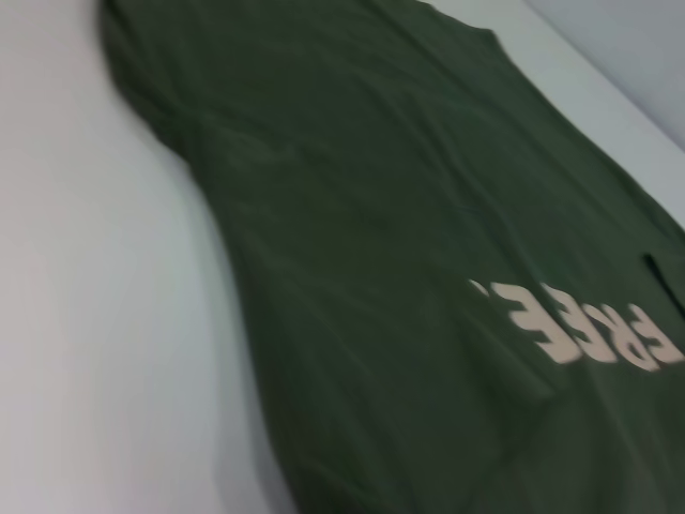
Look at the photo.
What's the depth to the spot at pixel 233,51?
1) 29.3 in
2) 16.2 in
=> 2
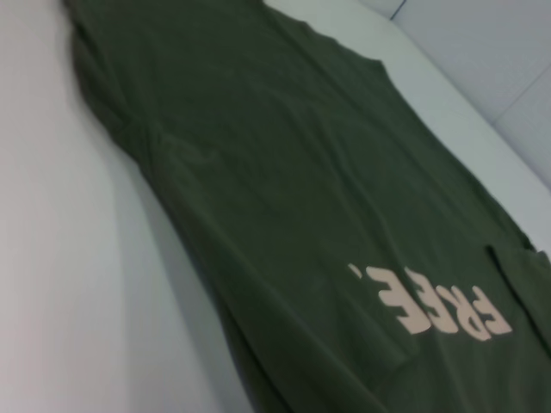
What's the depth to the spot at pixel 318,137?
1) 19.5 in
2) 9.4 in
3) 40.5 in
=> 1
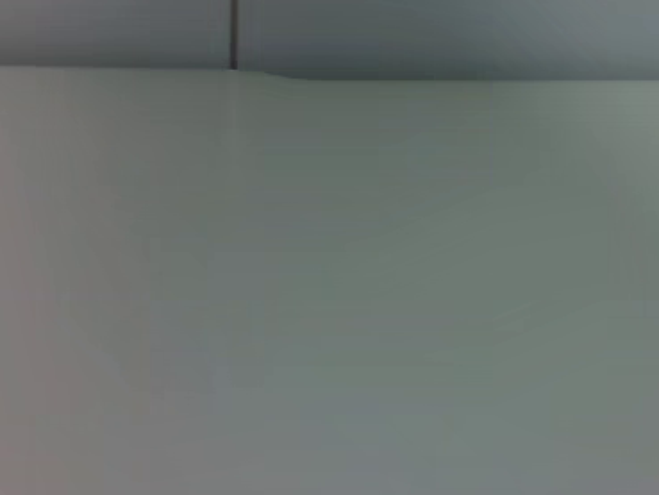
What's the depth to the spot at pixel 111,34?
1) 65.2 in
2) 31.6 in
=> 2
